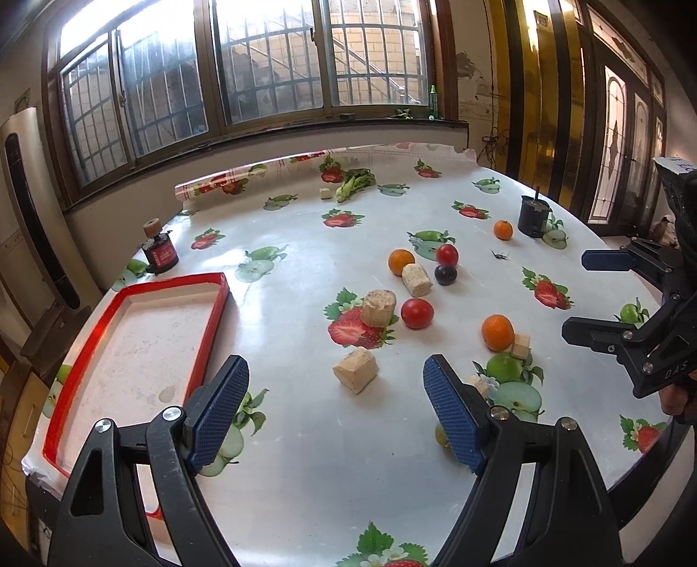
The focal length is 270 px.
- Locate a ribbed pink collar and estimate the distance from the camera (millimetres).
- This photo doesn't show any ribbed pink collar.
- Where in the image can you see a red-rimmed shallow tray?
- (131, 349)
